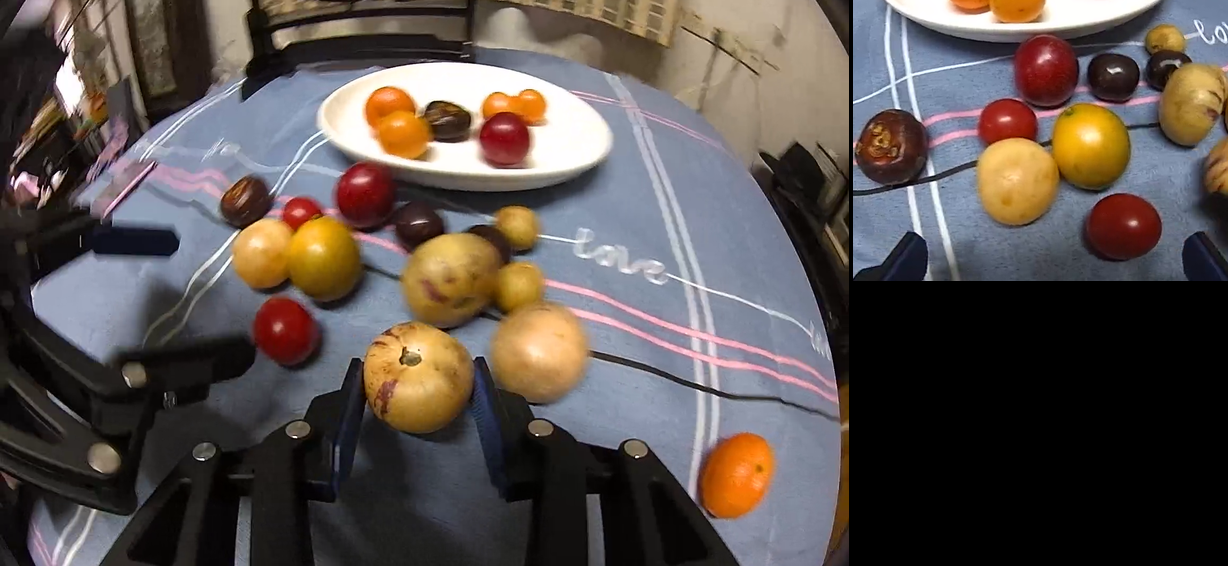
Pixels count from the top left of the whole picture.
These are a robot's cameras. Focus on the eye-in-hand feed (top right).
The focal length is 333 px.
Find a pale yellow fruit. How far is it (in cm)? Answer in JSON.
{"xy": [1017, 180], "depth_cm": 13.8}
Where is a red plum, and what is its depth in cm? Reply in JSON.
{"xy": [1046, 71], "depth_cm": 17.1}
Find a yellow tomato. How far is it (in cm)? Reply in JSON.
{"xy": [1090, 145], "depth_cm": 14.5}
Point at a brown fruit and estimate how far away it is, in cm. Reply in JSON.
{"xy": [890, 146], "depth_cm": 15.5}
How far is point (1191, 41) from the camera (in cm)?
22.8
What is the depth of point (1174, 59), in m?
0.192
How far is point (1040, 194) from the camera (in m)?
0.141
